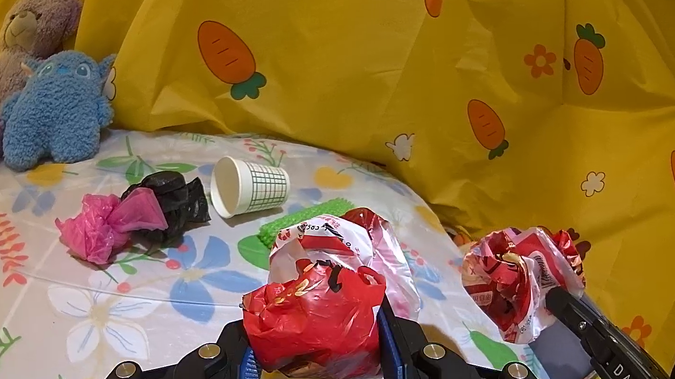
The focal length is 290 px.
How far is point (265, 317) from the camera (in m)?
0.087
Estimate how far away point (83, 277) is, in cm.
18.1
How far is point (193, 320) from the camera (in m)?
0.200
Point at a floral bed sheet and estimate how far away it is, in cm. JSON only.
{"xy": [103, 319], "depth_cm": 16.4}
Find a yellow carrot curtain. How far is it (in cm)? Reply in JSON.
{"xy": [373, 68], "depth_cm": 39.5}
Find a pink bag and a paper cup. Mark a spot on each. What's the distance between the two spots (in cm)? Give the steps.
Pink bag: pixel (110, 224), depth ~ 20.1 cm
Paper cup: pixel (250, 193), depth ~ 29.8 cm
Difference in the image plane ~ 11.2 cm
Depth difference = 29.8 - 20.1 = 9.7 cm
Total distance = sqrt(difference in the image plane**2 + depth difference**2) = sqrt(11.2**2 + 9.7**2) = 14.8 cm
